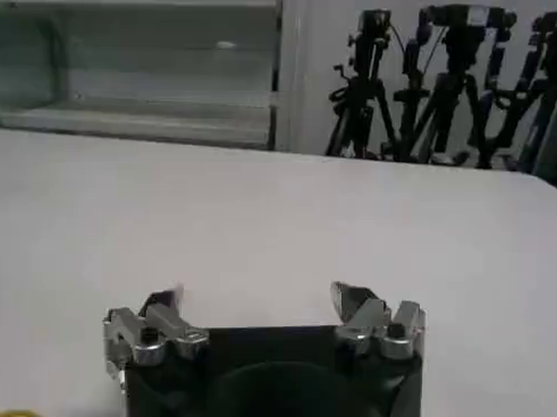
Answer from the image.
**Question:** Checking: how far is the spot at (82, 93) from my camera right now?
**Answer:** 1.5 m.

**Question:** How far is it from the spot at (508, 121) over to the spot at (96, 77)?
**Answer:** 1.5 m.

**Question:** Please tell me the depth of the spot at (508, 121) as seen from the camera.
**Answer:** 1.3 m.

**Question:** I want to know how far the spot at (402, 28) is from the camera.
**Answer:** 1.4 m.

